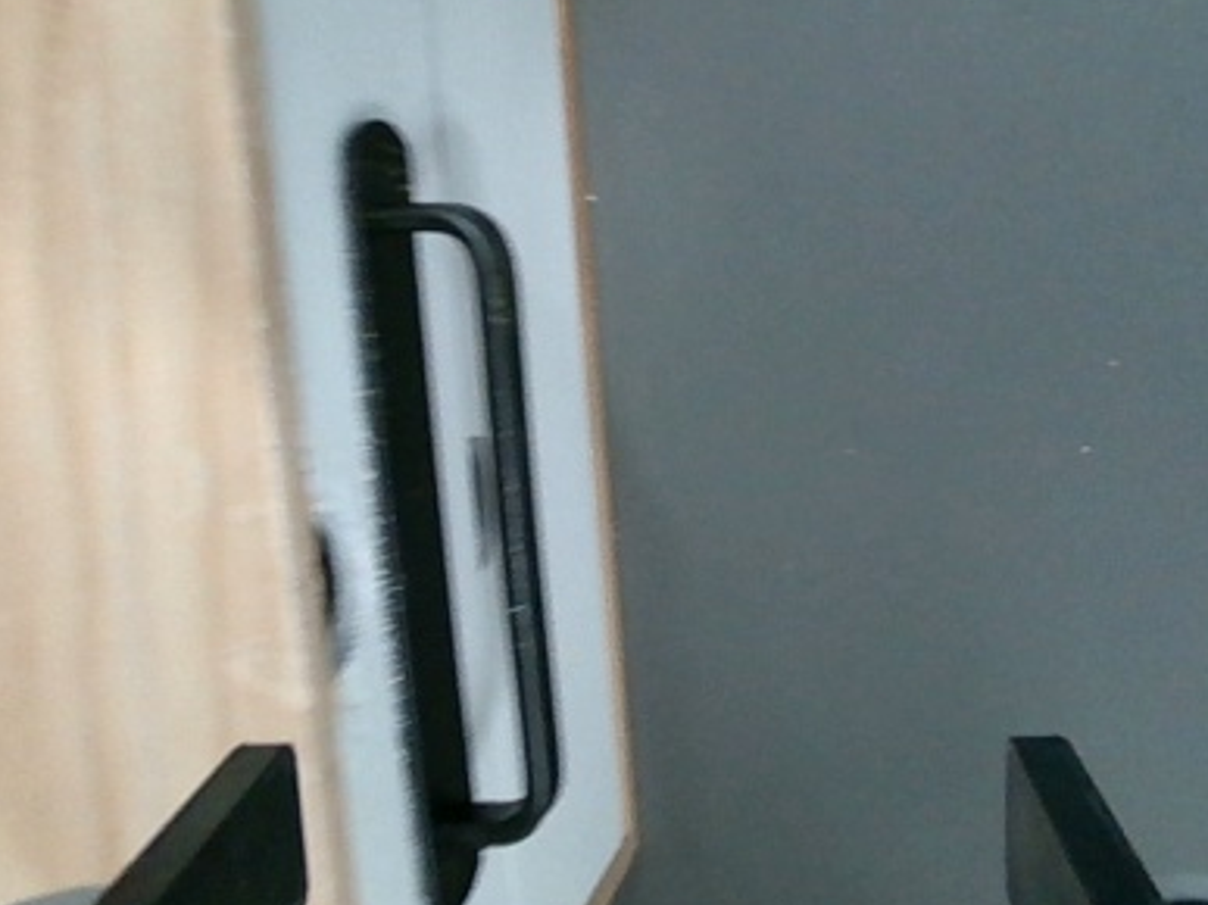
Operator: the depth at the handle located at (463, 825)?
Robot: 31.5 centimetres
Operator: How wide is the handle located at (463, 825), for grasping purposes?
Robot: 3.7 centimetres
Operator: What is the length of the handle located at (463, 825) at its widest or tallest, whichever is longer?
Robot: 16.7 centimetres
